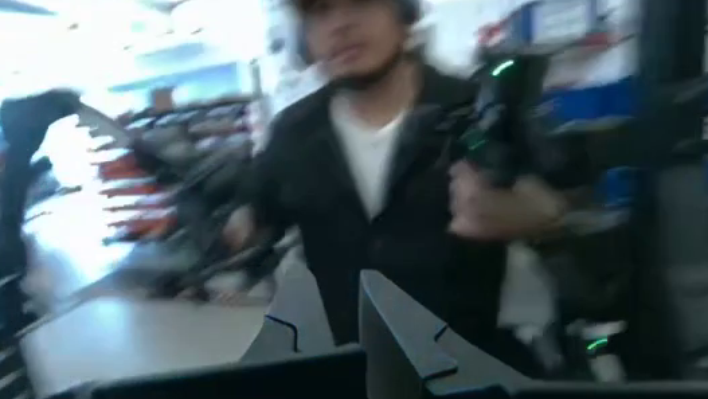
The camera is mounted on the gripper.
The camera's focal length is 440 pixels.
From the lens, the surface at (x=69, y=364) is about 2.00 m away.
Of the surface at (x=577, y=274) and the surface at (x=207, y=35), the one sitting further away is the surface at (x=207, y=35).
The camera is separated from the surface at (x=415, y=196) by 0.59 m.
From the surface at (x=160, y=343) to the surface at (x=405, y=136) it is 2.03 m.
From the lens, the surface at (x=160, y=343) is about 2.12 m away.
